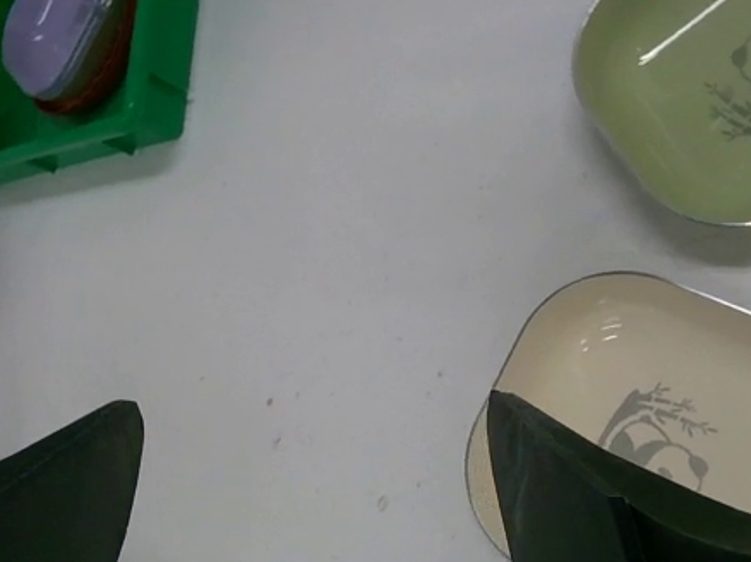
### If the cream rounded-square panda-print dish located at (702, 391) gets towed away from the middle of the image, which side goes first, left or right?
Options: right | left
right

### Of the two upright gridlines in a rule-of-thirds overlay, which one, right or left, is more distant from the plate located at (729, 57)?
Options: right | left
left

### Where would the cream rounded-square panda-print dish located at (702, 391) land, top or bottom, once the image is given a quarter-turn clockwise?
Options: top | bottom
bottom

